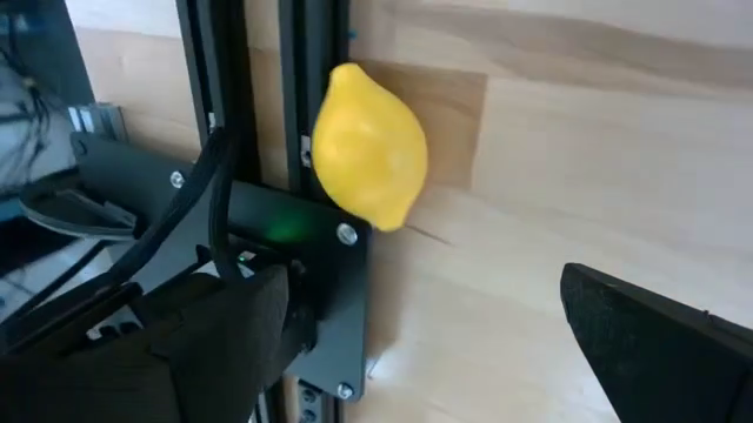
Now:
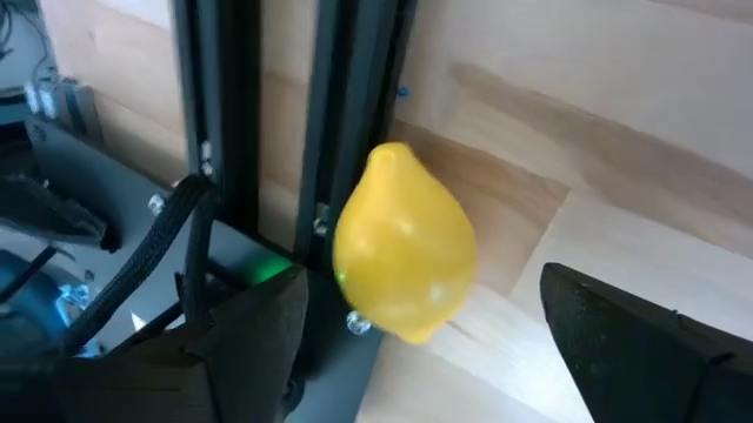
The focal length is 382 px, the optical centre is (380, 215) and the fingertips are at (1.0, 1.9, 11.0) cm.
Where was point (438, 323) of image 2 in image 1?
[406, 206]
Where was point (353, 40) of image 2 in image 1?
[305, 4]
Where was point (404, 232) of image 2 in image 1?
[365, 131]
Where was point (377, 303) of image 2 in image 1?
[356, 194]
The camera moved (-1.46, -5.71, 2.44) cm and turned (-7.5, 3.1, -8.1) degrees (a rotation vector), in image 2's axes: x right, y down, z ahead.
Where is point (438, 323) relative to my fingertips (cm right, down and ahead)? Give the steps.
Same point in image 1: (406, 206)
Lens distortion: small
Corrected for the turn = (406, 206) rotated by (7.5, -3.1, 8.1) degrees = (390, 158)
Parallax in y = 158 - 323 = -165 px
Pixels from centre = 158 - 215 = -57 px
Depth = (focal length · move down - pixels from centre · move ahead) / parallax = (382 · (-5.71) - (-57) · 2.44) / (-165) = (-2181.22 - (-139.08)) / (-165) = -2042.14 / (-165) = 12.4 cm
Right of the camera = (x - centre x) · depth / focal length = (438 - 380) · 12.4 / 382 = 1.9 cm
Down from the camera = (y - centre y) · depth / focal length = (323 - 215) · 12.4 / 382 = 3.5 cm
Offset = (right, down, depth) - fingertips = (1.9, 3.5, 12.4) - (1.0, 1.9, 11.0) = (0.9, 1.6, 1.4) cm
Between the fingers? no
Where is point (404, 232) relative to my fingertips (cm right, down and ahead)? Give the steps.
Same point in image 1: (365, 131)
Lens distortion: small
Corrected for the turn = (365, 131) rotated by (7.5, -3.1, 8.1) degrees = (359, 74)
Parallax in y = 74 - 232 = -158 px
Pixels from centre = 74 - 215 = -141 px
Depth = (focal length · move down - pixels from centre · move ahead) / parallax = (382 · (-5.71) - (-141) · 2.44) / (-158) = (-2181.22 - (-344.04)) / (-158) = -1837.18 / (-158) = 11.6 cm
Right of the camera = (x - centre x) · depth / focal length = (404 - 380) · 11.6 / 382 = 0.7 cm
Down from the camera = (y - centre y) · depth / focal length = (232 - 215) · 11.6 / 382 = 0.5 cm
Offset = (right, down, depth) - fingertips = (0.7, 0.5, 11.6) - (1.0, 1.9, 11.0) = (-0.3, -1.4, 0.6) cm
Between the fingers? maybe
